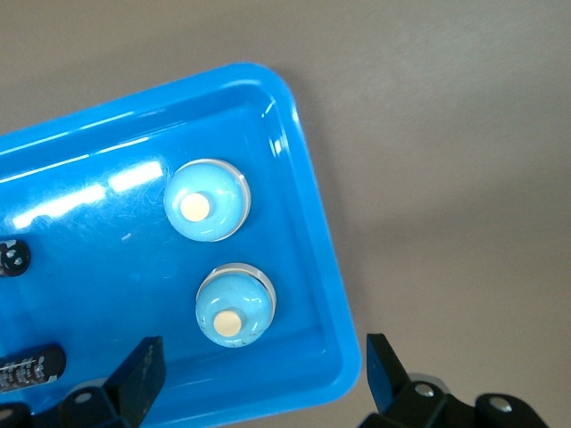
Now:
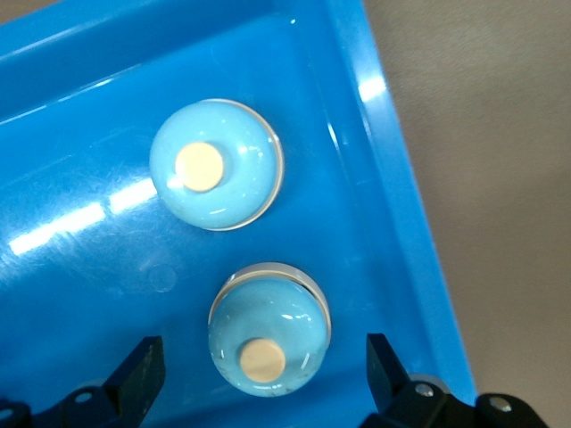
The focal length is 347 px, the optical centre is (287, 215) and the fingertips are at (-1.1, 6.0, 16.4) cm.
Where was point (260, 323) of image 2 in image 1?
[228, 302]
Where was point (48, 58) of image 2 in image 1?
[111, 127]
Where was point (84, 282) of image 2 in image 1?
[113, 268]
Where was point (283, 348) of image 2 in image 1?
[241, 317]
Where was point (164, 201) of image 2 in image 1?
[171, 223]
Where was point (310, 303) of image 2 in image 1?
[261, 291]
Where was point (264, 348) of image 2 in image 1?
[229, 316]
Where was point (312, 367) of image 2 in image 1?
[259, 330]
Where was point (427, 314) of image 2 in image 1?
[329, 303]
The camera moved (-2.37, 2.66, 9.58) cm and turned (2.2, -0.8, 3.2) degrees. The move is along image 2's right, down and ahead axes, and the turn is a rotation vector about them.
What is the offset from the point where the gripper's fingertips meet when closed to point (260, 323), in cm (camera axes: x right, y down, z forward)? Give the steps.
Match in image 1: (228, 302)
Lens distortion: small
With the camera's turn undone = (228, 302) rotated by (-2.2, 0.8, -3.2) degrees = (238, 319)
Parallax in x = 238 − 260 = -22 px
Pixels from centre = 238 − 287 = -49 px
Depth = (focal length × move right − pixels from centre × move ahead) ÷ parallax = (347 × (-2.37) − (-49) × 9.58) ÷ (-22) = (-822.39 − (-469.42)) ÷ (-22) = -352.97 ÷ (-22) = 16.0 cm
Right of the camera = (x − centre x) × depth ÷ focal length = (260 − 287) × 16.0 ÷ 347 = -1.2 cm
Down from the camera = (y − centre y) × depth ÷ focal length = (323 − 215) × 16.0 ÷ 347 = 5.0 cm
From the fingertips = (right, down, depth) − fingertips = (-1.2, 5.0, 16.0) − (-1.1, 6.0, 16.4) = (-0.1, -1.0, -0.4) cm
Would closing now pinch that exact spot? yes
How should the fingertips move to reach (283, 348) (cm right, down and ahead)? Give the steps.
Match in image 1: (241, 317)
Lens distortion: small
With the camera's turn undone = (241, 317) rotated by (-2.2, 0.8, -3.2) degrees = (252, 334)
Parallax in x = 252 − 283 = -31 px
Pixels from centre = 252 − 287 = -35 px
Depth = (focal length × move right − pixels from centre × move ahead) ÷ parallax = (347 × (-2.37) − (-35) × 9.58) ÷ (-31) = (-822.39 − (-335.3)) ÷ (-31) = -487.09 ÷ (-31) = 15.7 cm
Right of the camera = (x − centre x) × depth ÷ focal length = (283 − 287) × 15.7 ÷ 347 = -0.2 cm
Down from the camera = (y − centre y) × depth ÷ focal length = (348 − 215) × 15.7 ÷ 347 = 6.0 cm
From the fingertips = (right, down, depth) − fingertips = (-0.2, 6.0, 15.7) − (-1.1, 6.0, 16.4) = (0.9, 0.0, -0.7) cm
Would closing now pinch that exact spot? yes
